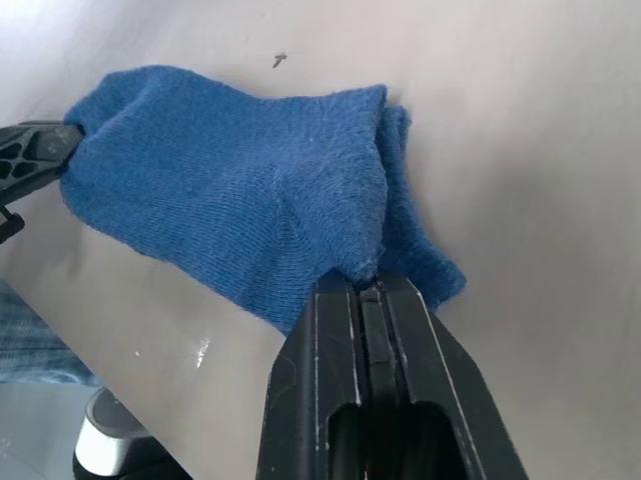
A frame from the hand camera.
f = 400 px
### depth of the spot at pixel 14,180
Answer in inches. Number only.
6.9

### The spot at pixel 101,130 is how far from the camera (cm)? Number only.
15.9

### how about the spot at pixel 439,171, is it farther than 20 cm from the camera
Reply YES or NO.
NO.

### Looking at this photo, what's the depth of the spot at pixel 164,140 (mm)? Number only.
156

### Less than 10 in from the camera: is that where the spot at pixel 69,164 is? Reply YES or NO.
YES.

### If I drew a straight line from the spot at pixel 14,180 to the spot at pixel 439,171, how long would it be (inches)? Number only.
7.2

